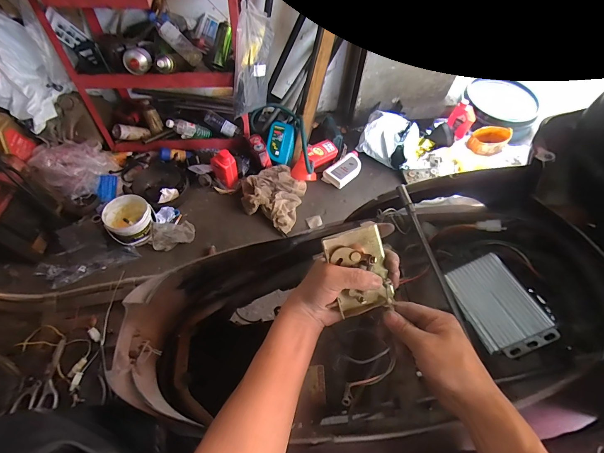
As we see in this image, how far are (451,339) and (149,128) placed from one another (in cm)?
147.0

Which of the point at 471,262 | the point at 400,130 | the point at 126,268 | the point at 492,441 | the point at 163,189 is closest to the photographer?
the point at 492,441

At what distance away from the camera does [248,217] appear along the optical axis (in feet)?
4.37

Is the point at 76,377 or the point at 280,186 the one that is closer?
the point at 76,377

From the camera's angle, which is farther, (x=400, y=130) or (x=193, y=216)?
(x=400, y=130)

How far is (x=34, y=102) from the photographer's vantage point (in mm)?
1063

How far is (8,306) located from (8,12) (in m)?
1.00

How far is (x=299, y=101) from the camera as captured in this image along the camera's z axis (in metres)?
1.48

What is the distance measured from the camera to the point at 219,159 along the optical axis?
127.0 centimetres

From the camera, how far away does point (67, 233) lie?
110.5 centimetres

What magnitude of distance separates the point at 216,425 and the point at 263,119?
1.54 m

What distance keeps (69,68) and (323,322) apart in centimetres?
124.9

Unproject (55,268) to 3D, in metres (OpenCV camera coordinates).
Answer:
(-0.899, 0.153, 1.098)

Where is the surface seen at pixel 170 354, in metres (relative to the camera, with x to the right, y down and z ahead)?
(-0.260, 0.252, 0.603)

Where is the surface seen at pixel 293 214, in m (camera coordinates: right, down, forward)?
(-0.038, -0.053, 1.341)

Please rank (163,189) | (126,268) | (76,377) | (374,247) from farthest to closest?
1. (163,189)
2. (126,268)
3. (76,377)
4. (374,247)

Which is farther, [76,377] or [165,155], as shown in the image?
[165,155]

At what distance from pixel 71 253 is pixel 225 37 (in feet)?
3.34

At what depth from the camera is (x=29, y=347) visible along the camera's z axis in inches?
27.78

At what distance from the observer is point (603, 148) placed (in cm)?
33.9

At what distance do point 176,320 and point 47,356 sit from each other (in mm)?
397

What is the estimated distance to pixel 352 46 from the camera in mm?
1483

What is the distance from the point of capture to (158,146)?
137.8 centimetres
